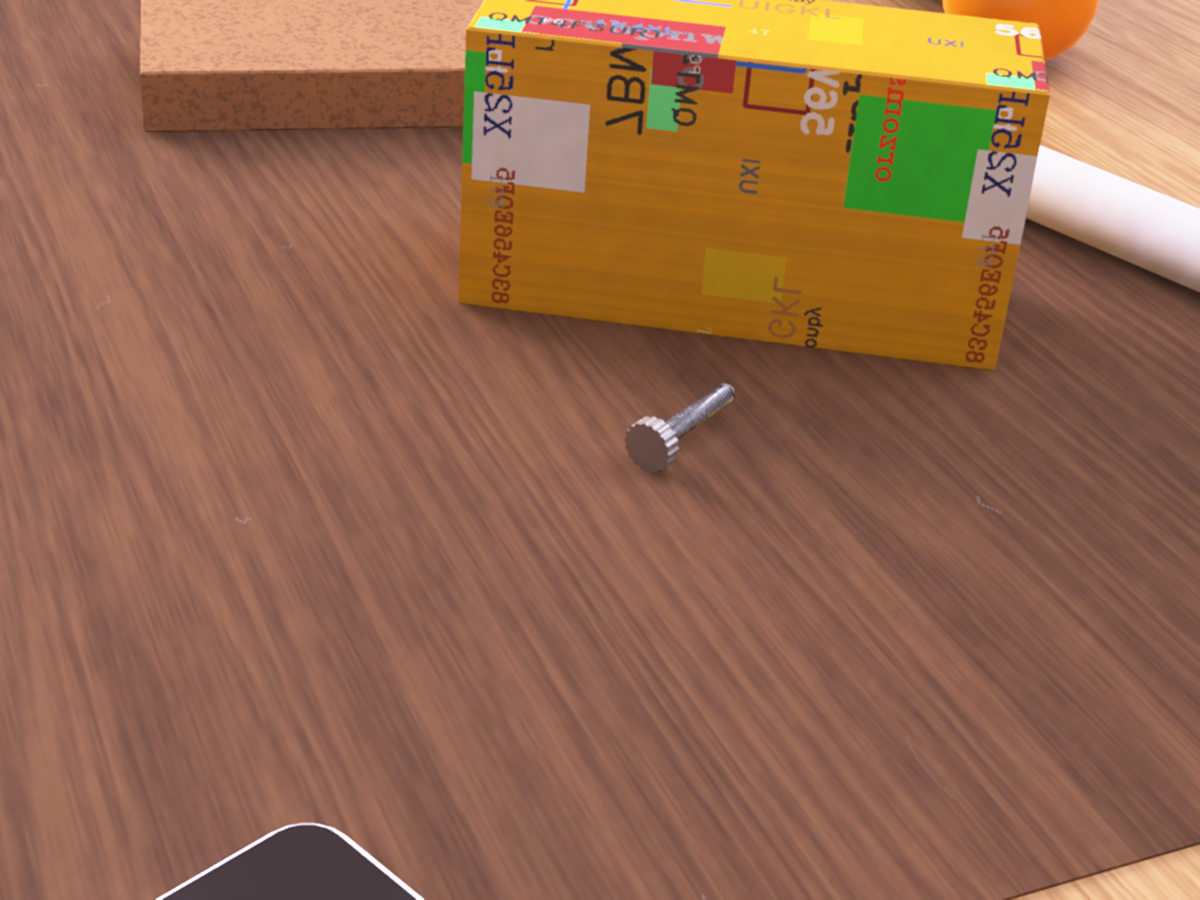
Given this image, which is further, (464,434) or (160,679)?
(464,434)

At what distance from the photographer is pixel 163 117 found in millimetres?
676

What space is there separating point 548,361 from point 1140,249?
20.7 cm

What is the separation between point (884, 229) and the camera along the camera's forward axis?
54.7cm

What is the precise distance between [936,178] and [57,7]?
16.40 inches

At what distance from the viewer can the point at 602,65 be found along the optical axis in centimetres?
53.4

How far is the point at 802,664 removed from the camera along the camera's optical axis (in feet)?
1.442

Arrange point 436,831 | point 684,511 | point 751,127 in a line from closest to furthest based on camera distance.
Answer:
point 436,831 < point 684,511 < point 751,127

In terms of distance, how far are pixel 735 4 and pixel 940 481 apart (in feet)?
0.526

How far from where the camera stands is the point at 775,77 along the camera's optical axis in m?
0.529

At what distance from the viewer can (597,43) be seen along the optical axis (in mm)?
531

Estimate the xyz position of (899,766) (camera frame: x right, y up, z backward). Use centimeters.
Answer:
(6.5, -6.9, -41.1)

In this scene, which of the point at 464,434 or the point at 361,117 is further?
the point at 361,117

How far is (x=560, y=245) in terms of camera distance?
565 millimetres

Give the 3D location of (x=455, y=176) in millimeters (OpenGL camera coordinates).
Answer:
(-51, 96, -663)

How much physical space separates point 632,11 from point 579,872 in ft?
0.910

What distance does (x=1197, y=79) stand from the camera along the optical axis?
799mm

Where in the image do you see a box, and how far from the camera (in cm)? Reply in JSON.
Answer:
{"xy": [752, 170], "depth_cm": 54.4}
